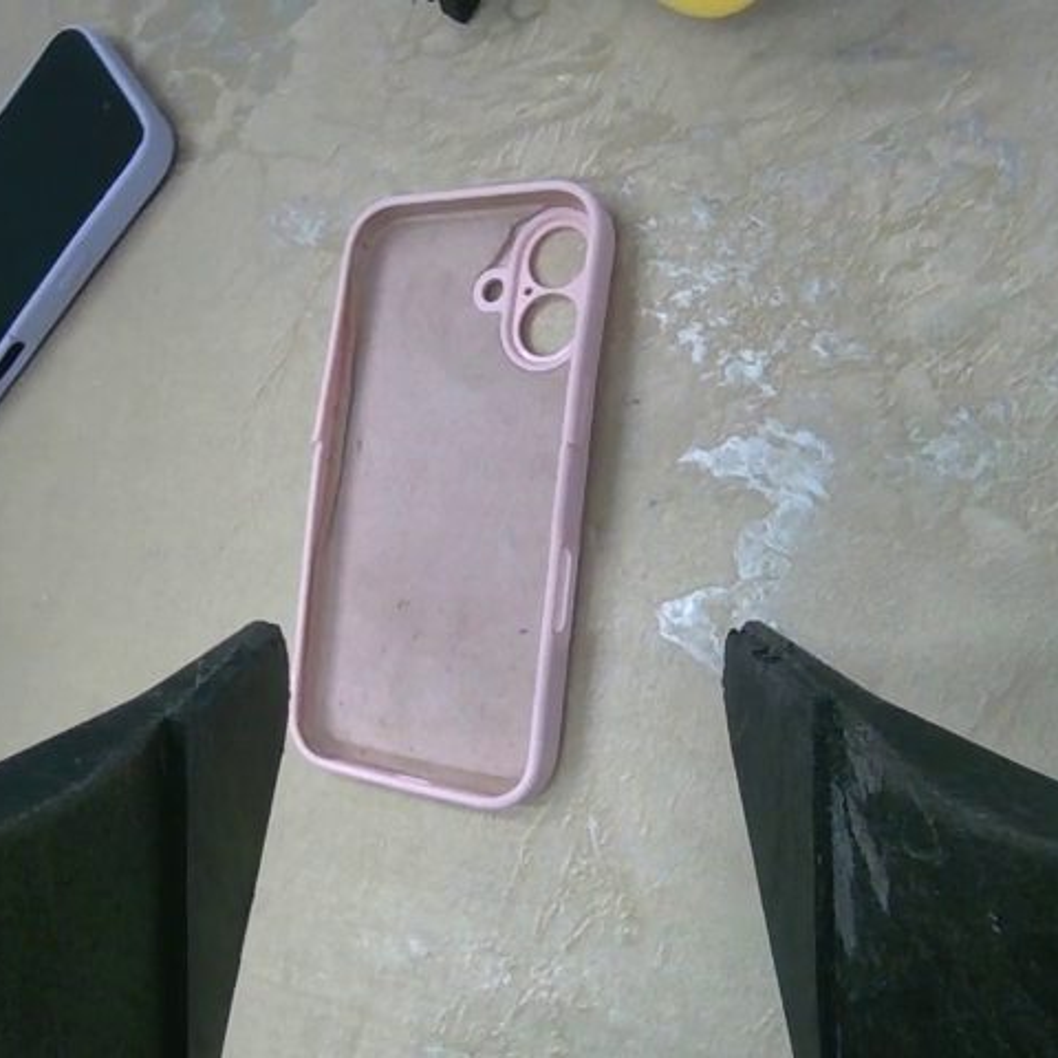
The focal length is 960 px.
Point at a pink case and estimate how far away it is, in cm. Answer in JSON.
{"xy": [441, 534], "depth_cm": 24.7}
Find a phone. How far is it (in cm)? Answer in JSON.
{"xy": [67, 164], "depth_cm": 31.2}
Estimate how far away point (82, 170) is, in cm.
30.9
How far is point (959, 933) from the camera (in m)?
0.072
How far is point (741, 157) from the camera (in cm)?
22.1
